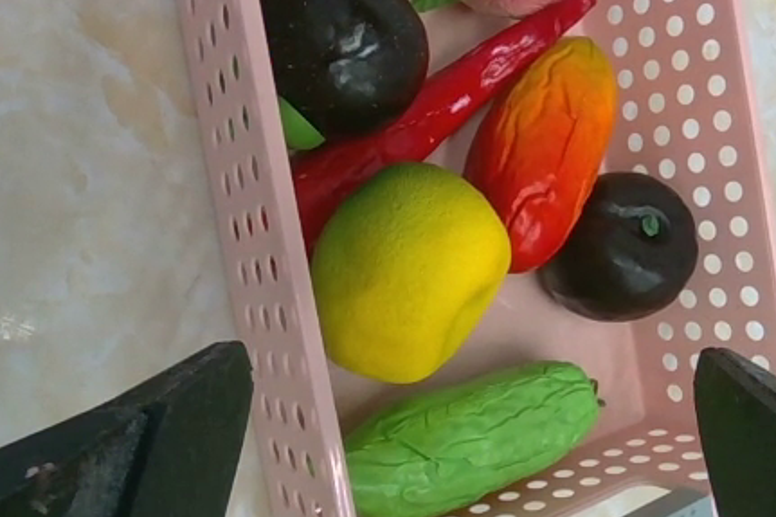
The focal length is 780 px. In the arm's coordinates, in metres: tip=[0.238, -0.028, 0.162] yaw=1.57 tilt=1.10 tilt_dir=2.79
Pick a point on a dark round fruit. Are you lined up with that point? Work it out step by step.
Dark round fruit: pixel (344, 27)
Going straight down, the gripper lands at: (320, 365)
Gap right in the image ~ 0.012 m
Gap up in the image ~ 0.102 m
Image right, in the arm's axes = (cos(yaw), sin(yaw)) = (cos(1.57), sin(1.57)) = (0.001, 1.000)
Image up, in the arm's axes = (-sin(yaw), cos(yaw)) = (-1.000, 0.001)
Move = gap right * image right + gap up * image up = 0.012 * (0.001, 1.000) + 0.102 * (-1.000, 0.001) = (-0.102, 0.012) m
New position = tip + move = (0.238, -0.028) + (-0.102, 0.012) = (0.136, -0.016) m
Length of the move = sqrt((-0.102)**2 + 0.012**2) = 0.103 m
Lined up (within 0.02 m)? 0.103 >= 0.02, so no
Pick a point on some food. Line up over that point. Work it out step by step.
Food: pixel (456, 442)
Going straight down, the gripper lands at: (320, 365)
Gap right in the image ~ 0.069 m
Gap up in the image ~ -0.027 m
Image right, in the arm's axes = (cos(yaw), sin(yaw)) = (cos(1.57), sin(1.57)) = (0.001, 1.000)
Image up, in the arm's axes = (-sin(yaw), cos(yaw)) = (-1.000, 0.001)
Move = gap right * image right + gap up * image up = 0.069 * (0.001, 1.000) + (-0.027) * (-1.000, 0.001) = (0.027, 0.069) m
New position = tip + move = (0.238, -0.028) + (0.027, 0.069) = (0.265, 0.041) m
Length of the move = sqrt(0.027**2 + 0.069**2) = 0.074 m
Lined up before the move (within 0.02 m)? 0.074 >= 0.02, so no
